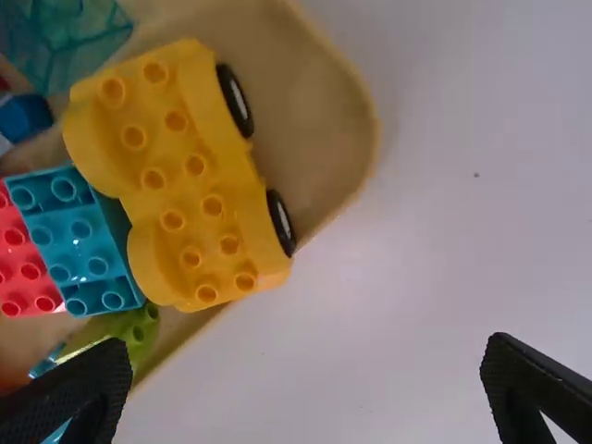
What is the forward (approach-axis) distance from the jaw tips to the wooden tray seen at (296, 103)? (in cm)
7.9 centimeters.
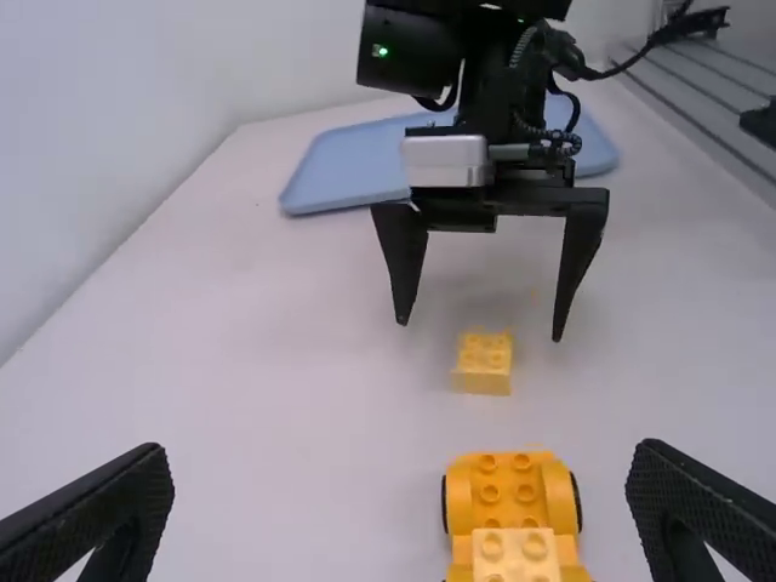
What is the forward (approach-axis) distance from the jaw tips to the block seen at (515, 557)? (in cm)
4.7 centimeters.
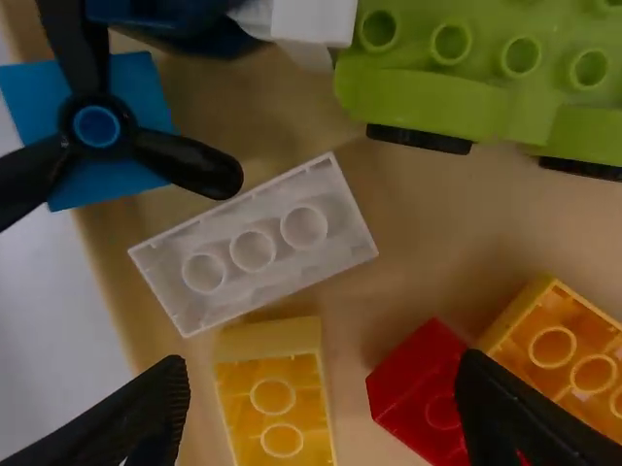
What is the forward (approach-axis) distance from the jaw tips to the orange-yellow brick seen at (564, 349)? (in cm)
1.6 centimeters.
